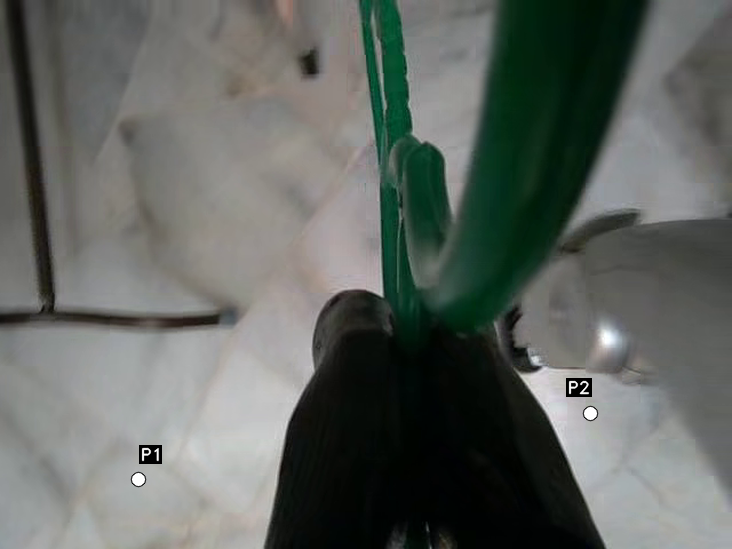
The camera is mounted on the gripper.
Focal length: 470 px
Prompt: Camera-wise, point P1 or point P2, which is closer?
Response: Point P2

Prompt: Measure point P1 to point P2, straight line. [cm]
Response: 75 cm

